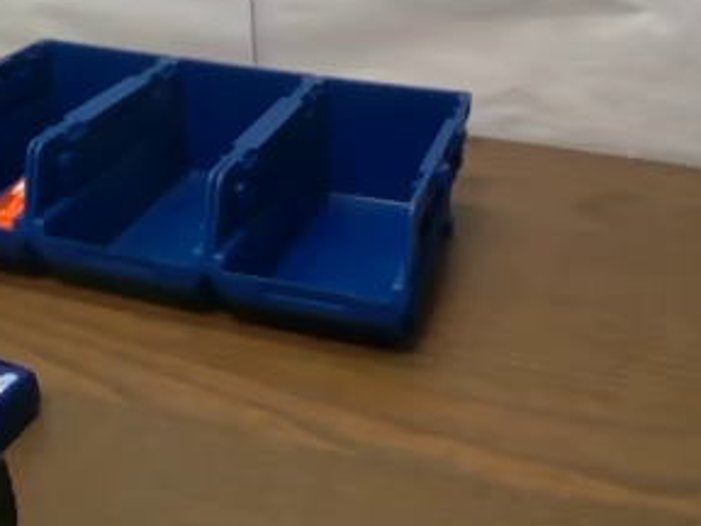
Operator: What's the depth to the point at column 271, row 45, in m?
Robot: 0.611m.
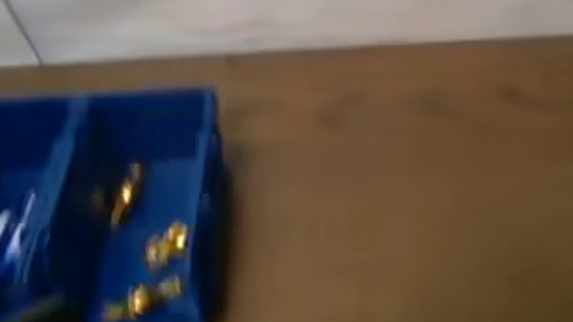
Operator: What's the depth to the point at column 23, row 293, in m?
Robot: 0.403m.
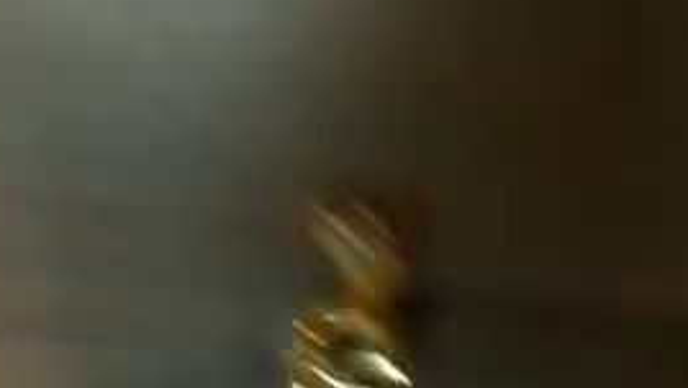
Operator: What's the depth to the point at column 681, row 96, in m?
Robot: 0.131m.
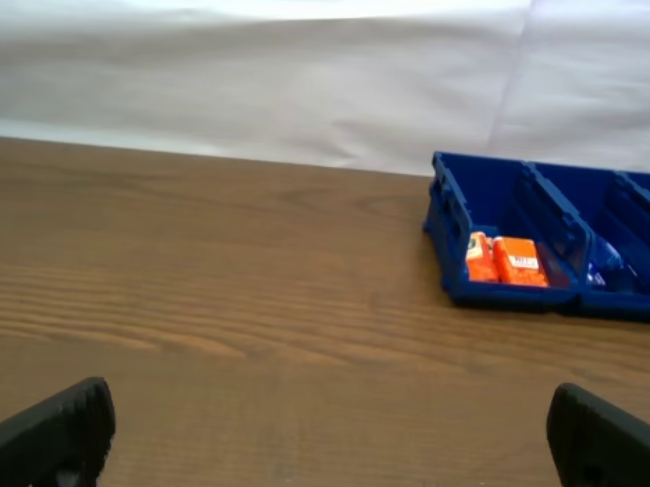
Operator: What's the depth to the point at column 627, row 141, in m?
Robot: 0.569m.
